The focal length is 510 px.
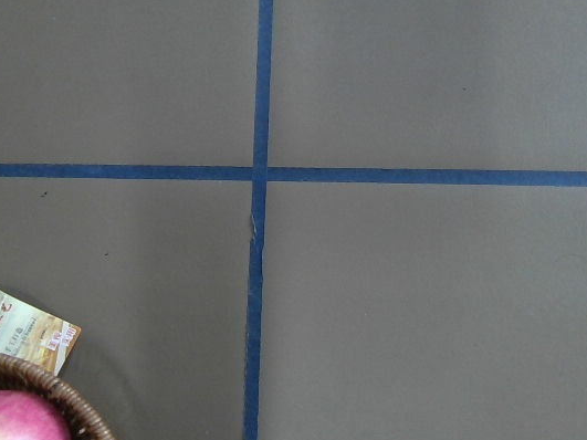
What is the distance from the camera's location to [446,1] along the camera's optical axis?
0.358 metres

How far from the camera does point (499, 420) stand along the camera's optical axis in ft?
1.118

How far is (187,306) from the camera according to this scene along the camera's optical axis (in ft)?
1.185

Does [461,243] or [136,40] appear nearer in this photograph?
[461,243]

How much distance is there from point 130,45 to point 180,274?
172 millimetres

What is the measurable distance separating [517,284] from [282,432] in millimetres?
189

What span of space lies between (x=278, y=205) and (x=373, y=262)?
7.7 cm

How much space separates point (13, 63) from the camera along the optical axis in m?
0.382

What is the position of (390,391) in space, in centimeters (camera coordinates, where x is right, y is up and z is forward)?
(6.6, -11.7, 34.8)

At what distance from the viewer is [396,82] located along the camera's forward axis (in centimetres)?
35.8

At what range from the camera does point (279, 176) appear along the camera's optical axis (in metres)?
0.361

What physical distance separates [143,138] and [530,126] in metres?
0.270

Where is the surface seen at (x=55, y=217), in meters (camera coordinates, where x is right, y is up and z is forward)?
(-0.174, 0.002, 0.372)

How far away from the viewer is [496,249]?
0.347 metres

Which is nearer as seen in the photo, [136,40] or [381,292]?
[381,292]

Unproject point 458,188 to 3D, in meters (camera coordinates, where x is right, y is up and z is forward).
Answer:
(0.112, 0.022, 0.351)

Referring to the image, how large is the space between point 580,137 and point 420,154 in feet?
0.348

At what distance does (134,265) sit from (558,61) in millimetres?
327

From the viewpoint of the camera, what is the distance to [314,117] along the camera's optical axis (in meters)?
0.361

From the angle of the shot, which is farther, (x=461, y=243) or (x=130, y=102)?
(x=130, y=102)

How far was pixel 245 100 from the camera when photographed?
1.200 feet
